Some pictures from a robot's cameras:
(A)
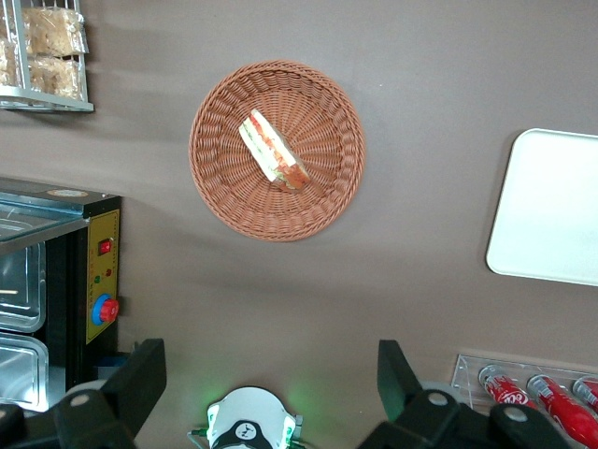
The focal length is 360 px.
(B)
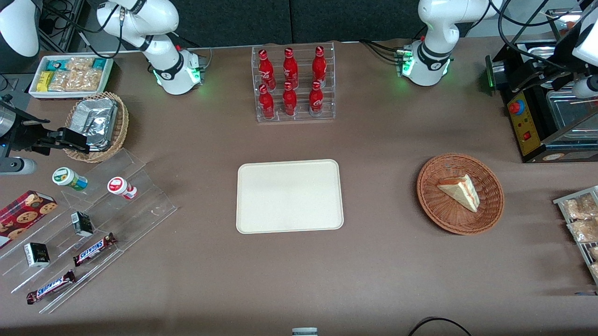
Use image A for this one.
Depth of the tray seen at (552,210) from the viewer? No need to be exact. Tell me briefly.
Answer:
Roughly 65 cm.
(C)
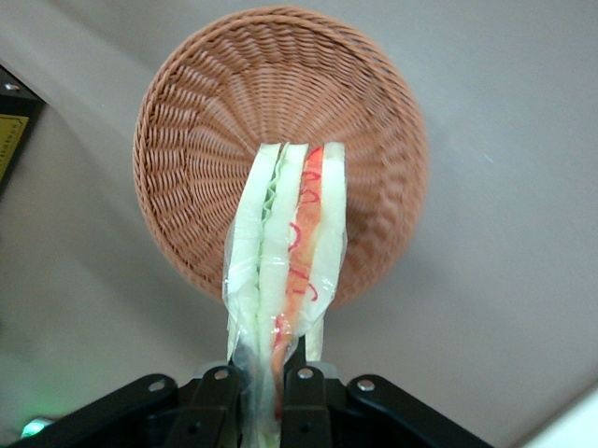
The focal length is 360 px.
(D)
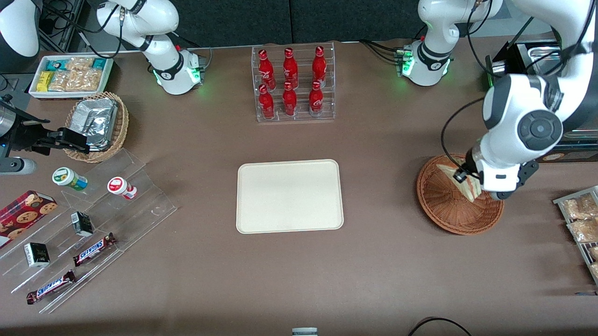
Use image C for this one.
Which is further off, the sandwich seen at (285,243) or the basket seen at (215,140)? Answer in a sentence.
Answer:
I'd go with the basket.
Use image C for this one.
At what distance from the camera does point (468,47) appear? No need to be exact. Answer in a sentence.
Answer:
I'd say 34 cm.
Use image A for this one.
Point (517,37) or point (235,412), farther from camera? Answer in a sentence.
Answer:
My answer is point (235,412).
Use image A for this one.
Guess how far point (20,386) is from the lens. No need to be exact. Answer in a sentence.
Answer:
It's about 63 cm away.
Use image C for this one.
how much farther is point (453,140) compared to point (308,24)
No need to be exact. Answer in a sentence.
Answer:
Point (453,140) is 5 cm farther back.
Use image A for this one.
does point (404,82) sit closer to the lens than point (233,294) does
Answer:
Yes
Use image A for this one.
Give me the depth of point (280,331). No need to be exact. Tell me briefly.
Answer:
73 cm, roughly.
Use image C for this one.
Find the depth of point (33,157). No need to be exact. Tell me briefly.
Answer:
46 cm or so.
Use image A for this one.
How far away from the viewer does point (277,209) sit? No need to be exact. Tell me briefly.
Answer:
About 66 cm from the camera.
